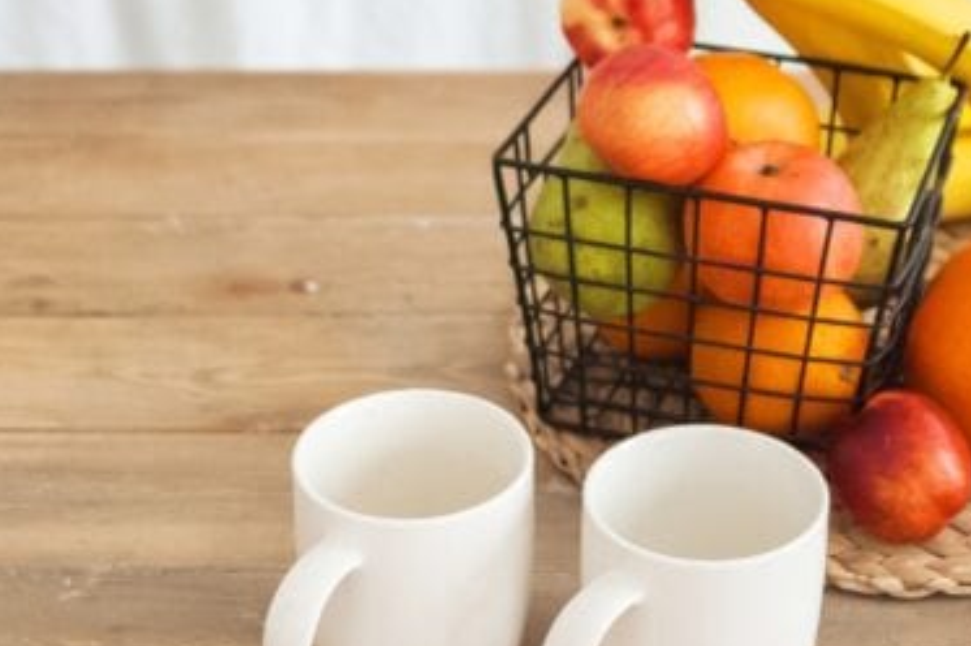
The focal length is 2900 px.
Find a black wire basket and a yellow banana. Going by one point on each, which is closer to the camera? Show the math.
Black wire basket: at (714, 290), depth ≈ 117.2 cm
Yellow banana: at (868, 1), depth ≈ 130.6 cm
Comparison: 117.2 < 130.6
Answer: black wire basket
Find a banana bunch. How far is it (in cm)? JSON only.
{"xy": [922, 42], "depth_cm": 130.8}
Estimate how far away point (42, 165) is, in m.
1.466
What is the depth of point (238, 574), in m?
1.133
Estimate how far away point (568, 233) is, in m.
1.166
